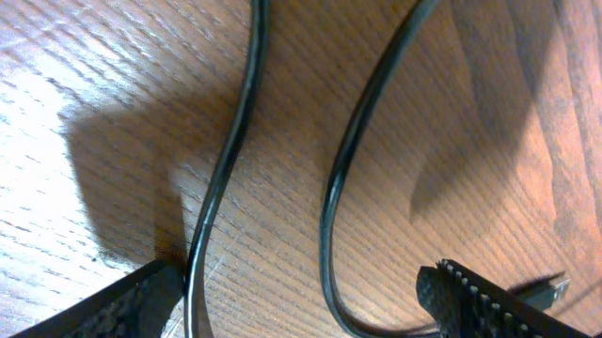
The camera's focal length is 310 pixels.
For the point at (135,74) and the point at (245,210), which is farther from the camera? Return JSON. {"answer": "point at (245,210)"}
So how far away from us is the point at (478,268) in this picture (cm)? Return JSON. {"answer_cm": 14}
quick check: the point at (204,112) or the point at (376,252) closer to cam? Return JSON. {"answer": "point at (204,112)"}
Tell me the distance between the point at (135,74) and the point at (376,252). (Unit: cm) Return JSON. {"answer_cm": 10}
